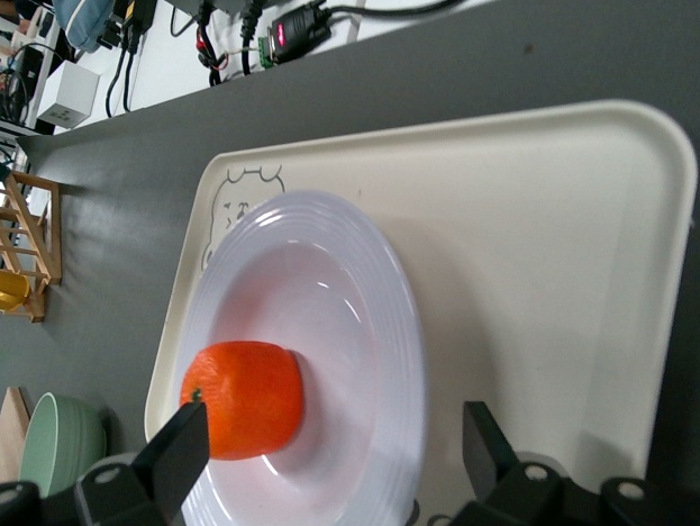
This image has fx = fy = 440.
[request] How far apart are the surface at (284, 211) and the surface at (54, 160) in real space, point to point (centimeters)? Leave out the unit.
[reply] 105.9
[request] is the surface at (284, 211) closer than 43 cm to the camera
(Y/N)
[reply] Y
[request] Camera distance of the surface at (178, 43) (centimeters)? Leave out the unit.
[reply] 61.4
